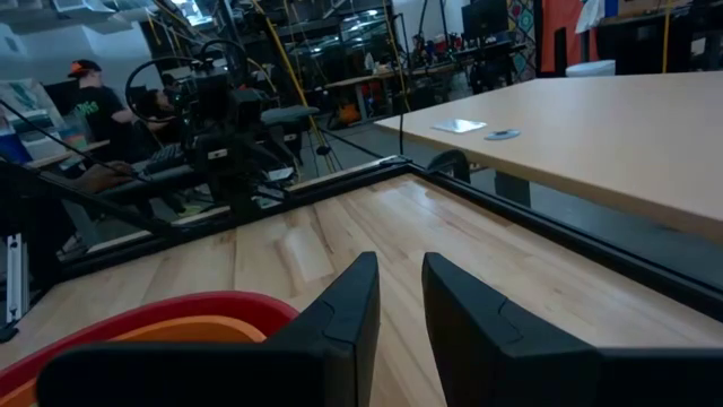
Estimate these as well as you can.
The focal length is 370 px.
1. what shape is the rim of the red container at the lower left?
rounded, curved rim
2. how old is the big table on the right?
Can't tell the table's age from a photo.
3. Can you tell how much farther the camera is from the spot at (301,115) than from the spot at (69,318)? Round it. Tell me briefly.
That's about 0.7m.
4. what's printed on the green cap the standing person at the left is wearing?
The cap isn't green, it's black and orange, and I can't make out any print on it.
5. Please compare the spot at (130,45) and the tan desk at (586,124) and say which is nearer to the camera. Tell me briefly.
The tan desk at (586,124).
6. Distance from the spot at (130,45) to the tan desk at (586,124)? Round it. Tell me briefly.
Around 5.0m.
